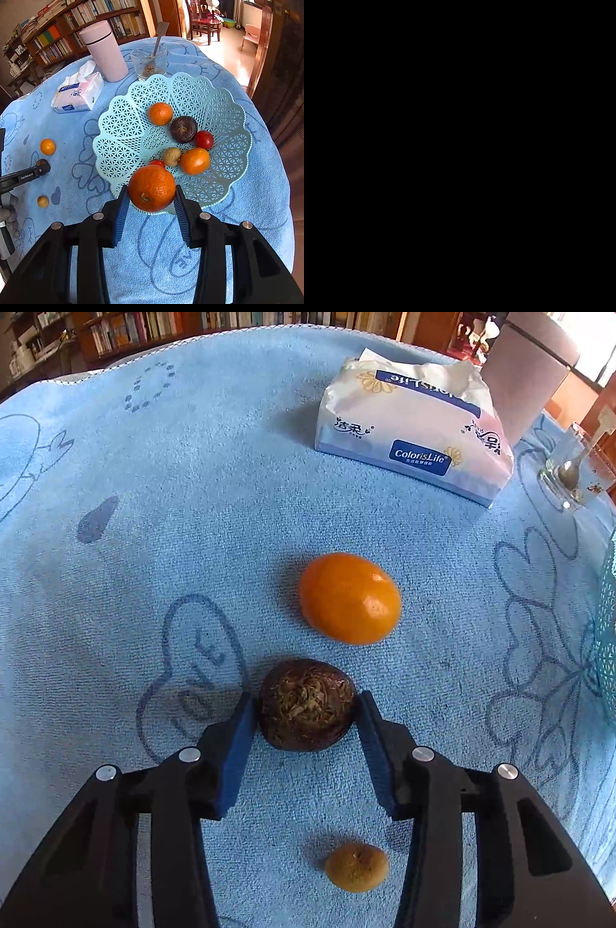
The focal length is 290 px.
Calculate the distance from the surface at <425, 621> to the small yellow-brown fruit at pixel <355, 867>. 0.12 meters
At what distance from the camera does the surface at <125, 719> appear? 0.11 meters
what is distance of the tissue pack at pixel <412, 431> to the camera 0.13 meters
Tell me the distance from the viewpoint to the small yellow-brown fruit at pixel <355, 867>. 0.09 meters
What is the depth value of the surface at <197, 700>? 0.12 meters
